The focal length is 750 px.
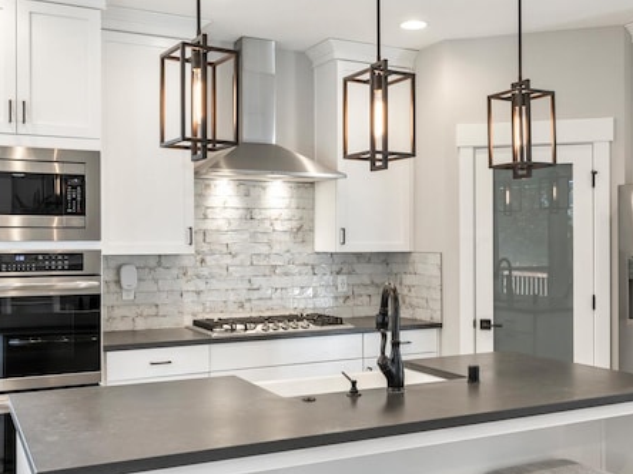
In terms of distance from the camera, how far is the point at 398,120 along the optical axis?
5.06 metres

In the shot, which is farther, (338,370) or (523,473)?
(338,370)

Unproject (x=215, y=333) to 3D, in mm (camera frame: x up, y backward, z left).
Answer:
(-549, -4275, 568)

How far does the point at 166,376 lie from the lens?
4.12 metres

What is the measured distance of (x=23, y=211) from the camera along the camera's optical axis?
373 cm

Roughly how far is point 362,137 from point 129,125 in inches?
58.2

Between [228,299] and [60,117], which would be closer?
[60,117]

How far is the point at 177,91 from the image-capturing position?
14.0 ft

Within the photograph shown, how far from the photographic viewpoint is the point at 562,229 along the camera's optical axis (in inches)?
179

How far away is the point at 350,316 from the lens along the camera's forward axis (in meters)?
5.33

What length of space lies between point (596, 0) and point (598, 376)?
223 cm

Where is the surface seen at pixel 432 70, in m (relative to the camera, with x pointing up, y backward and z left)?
(1.09, -4.92, -0.76)

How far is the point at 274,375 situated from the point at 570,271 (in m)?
1.90

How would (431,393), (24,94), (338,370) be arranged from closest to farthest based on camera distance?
(431,393) < (24,94) < (338,370)

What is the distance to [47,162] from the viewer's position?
12.4 ft

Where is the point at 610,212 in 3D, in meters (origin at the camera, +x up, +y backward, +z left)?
(0.15, -4.43, -1.76)

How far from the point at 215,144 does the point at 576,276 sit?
2.93 m

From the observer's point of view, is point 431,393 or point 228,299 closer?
point 431,393

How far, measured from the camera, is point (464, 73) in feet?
15.6

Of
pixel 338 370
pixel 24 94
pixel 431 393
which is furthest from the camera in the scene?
pixel 338 370

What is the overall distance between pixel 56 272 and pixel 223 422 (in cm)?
197

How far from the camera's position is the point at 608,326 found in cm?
441

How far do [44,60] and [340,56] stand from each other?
1.85 m
